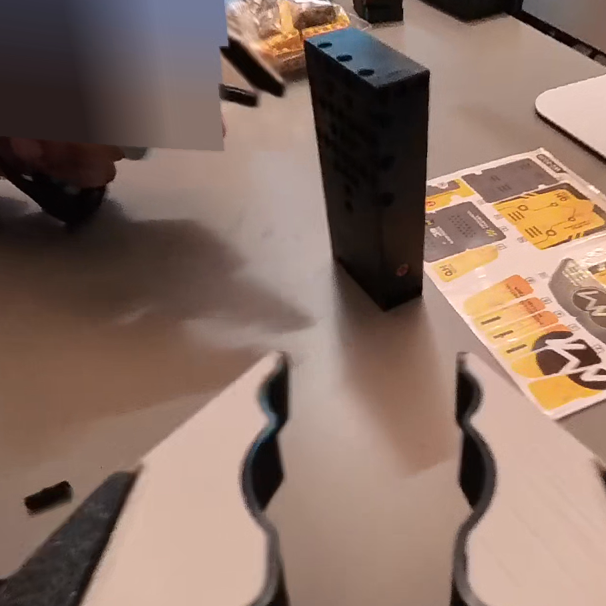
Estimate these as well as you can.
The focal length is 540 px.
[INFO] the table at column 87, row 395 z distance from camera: 25.7 centimetres
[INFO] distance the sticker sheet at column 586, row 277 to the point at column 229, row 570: 25.9 centimetres
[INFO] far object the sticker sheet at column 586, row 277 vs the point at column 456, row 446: The sticker sheet at column 586, row 277
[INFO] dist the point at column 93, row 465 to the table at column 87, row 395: 4.1 centimetres
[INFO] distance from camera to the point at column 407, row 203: 23.9 centimetres
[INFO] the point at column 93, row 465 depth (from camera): 22.6 centimetres
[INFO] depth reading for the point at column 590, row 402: 20.9 centimetres
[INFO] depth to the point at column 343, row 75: 22.3 centimetres
